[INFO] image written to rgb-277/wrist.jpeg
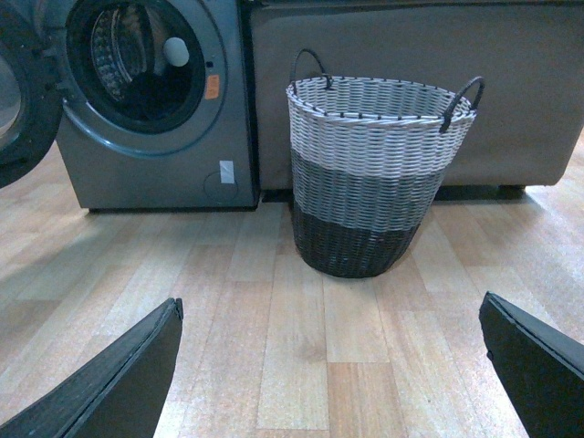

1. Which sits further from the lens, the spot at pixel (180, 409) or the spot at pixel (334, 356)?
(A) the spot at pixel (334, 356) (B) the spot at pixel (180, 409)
A
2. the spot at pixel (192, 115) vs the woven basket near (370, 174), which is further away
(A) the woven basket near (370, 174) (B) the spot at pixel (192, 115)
B
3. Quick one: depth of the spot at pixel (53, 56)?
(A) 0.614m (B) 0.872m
B
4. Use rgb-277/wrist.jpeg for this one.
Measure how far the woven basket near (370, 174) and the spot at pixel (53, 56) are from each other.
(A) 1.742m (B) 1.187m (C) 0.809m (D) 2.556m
C
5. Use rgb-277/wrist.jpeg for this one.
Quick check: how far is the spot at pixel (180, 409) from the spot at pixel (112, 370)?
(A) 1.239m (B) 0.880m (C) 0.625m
C
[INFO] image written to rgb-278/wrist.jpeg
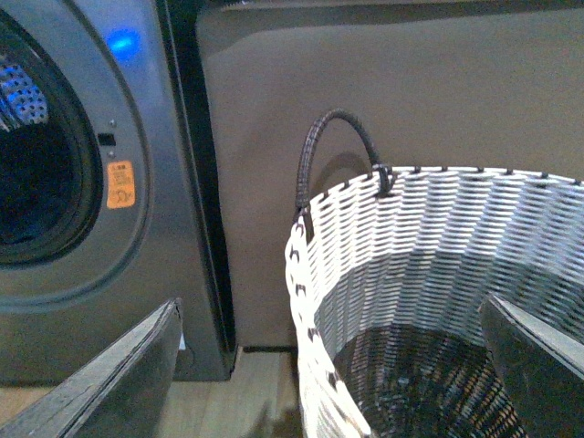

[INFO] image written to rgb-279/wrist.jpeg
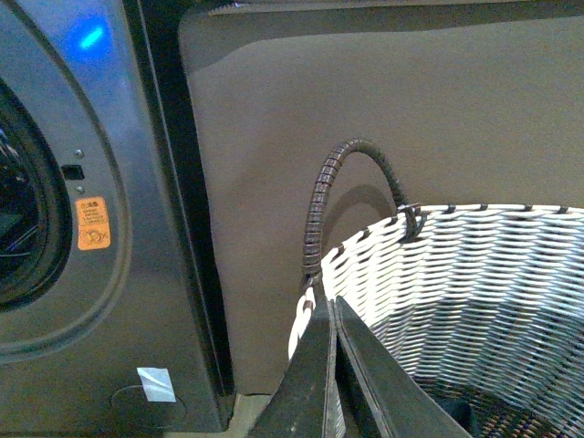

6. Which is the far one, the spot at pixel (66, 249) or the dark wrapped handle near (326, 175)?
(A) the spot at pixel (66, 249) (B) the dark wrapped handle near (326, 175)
A
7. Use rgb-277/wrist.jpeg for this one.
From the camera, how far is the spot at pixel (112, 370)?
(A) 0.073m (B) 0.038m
A
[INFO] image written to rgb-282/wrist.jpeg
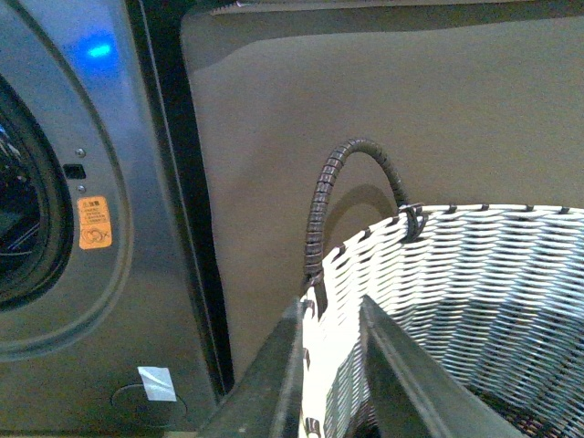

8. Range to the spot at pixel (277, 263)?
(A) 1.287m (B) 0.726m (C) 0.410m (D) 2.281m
C
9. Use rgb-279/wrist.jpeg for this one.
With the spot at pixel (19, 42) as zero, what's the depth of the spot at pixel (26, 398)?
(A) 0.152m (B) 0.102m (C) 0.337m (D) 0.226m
D
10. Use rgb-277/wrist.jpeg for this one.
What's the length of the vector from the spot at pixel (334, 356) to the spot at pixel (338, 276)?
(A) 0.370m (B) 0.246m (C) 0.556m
B
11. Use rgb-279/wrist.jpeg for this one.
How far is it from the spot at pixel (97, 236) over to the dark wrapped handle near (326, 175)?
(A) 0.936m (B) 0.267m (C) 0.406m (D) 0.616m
B
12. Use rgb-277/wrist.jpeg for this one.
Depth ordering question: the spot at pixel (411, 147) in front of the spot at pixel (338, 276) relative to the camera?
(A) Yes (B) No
A
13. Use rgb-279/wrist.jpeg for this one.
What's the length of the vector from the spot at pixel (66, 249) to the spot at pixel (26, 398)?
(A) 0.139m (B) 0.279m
B
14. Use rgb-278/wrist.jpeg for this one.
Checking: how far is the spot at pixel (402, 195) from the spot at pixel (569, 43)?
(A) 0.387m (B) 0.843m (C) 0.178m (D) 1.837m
C
